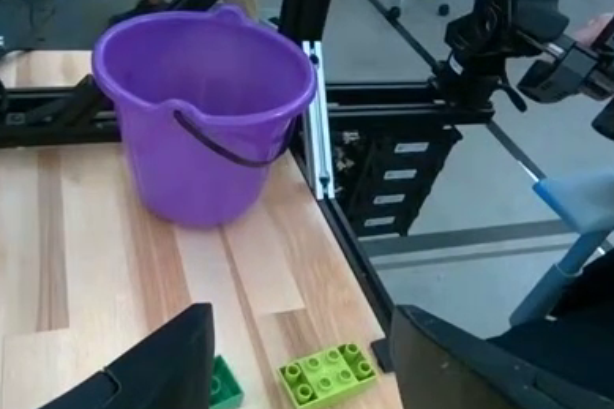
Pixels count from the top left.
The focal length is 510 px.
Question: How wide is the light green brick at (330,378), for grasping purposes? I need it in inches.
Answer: about 1.4in

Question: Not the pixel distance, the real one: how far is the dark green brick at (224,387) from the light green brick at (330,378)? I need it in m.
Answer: about 0.072m

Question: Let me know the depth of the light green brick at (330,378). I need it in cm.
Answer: about 34.6cm

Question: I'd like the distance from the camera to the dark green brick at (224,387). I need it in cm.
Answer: about 33.8cm

